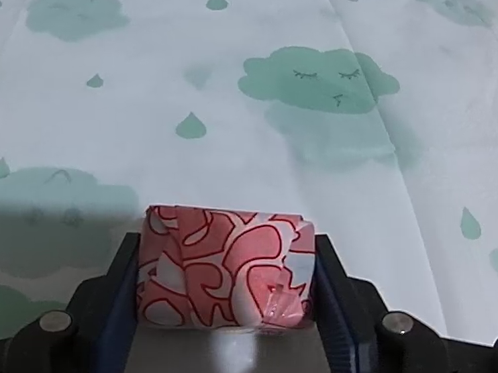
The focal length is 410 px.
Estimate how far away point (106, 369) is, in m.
0.072
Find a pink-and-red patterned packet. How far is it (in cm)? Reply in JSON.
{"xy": [223, 268], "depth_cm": 10.0}
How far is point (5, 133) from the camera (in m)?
0.156
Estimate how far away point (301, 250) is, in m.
0.103
